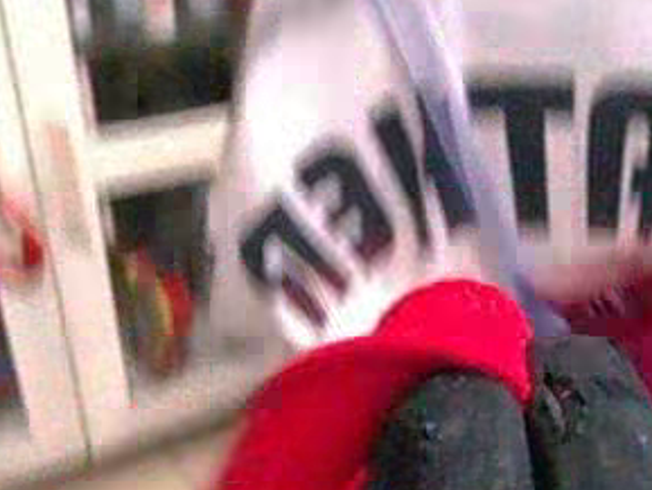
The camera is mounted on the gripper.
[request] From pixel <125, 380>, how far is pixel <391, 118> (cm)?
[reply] 69.6 centimetres
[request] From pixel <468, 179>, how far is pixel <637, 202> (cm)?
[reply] 10.3 centimetres
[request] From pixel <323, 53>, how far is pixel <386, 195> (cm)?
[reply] 9.4 centimetres
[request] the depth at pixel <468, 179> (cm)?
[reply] 55.8 centimetres
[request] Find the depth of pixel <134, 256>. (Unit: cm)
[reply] 109.1 centimetres
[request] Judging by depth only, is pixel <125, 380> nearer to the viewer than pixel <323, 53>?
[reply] no
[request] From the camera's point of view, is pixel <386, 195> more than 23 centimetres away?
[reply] yes
